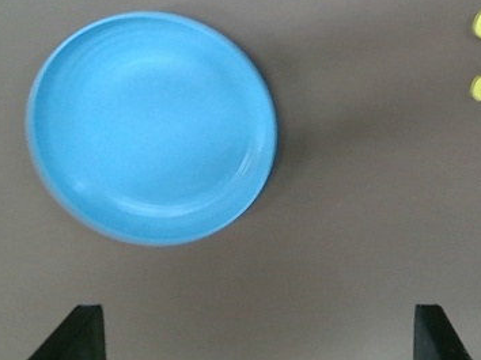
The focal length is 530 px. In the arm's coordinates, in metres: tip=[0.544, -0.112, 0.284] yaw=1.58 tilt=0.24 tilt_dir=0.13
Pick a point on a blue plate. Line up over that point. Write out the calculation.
Blue plate: pixel (151, 124)
Where the gripper would land: (270, 79)
Offset right in the picture ≈ -0.100 m
Offset up in the picture ≈ -0.034 m
Picture right, in the arm's axes = (cos(yaw), sin(yaw)) = (cos(1.58), sin(1.58)) = (-0.009, 1.000)
Picture up, in the arm's axes = (-sin(yaw), cos(yaw)) = (-1.000, -0.009)
Move = offset right * picture right + offset up * picture up = -0.100 * (-0.009, 1.000) + (-0.034) * (-1.000, -0.009) = (0.035, -0.100) m
New position = tip + move = (0.544, -0.112) + (0.035, -0.100) = (0.579, -0.212) m
Distance to move = sqrt(0.035^2 + (-0.100)^2) = 0.106 m
Already lined up (within 0.02 m)? 0.106 >= 0.02, so no
